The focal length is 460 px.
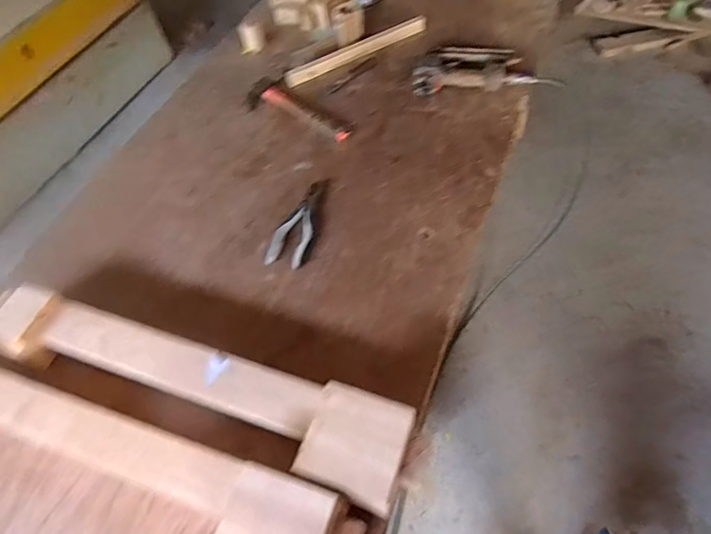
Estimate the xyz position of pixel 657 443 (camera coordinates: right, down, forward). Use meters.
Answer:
(0.831, 0.484, 1.230)

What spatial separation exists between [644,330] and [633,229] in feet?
1.070

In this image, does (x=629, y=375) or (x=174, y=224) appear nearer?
(x=174, y=224)

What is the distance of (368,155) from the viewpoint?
0.937 metres

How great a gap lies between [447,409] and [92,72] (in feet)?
6.506

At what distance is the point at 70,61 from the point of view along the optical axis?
1897 mm

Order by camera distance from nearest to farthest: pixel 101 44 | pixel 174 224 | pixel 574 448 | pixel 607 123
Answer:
pixel 174 224, pixel 574 448, pixel 607 123, pixel 101 44

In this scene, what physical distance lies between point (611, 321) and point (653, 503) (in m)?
0.506

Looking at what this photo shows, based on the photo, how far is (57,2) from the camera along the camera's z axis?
1.810 m

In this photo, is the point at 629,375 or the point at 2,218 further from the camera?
the point at 2,218

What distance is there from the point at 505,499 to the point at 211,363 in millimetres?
967

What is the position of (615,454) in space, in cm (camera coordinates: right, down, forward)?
(70.8, 50.8, 122.0)

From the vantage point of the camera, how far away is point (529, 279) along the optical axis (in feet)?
4.876

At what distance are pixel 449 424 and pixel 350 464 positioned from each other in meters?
0.863

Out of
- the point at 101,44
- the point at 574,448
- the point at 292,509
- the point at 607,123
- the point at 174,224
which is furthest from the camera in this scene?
the point at 101,44

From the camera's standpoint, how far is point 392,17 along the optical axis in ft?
4.056

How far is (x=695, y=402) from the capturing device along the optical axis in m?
1.294

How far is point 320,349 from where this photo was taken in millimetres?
724

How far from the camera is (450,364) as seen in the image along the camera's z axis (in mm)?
1398

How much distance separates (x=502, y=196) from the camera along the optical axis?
5.373ft

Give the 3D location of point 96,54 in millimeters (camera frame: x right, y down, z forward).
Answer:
(-1101, -906, 1982)

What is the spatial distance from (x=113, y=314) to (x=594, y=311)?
52.35 inches

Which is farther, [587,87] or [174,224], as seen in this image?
[587,87]
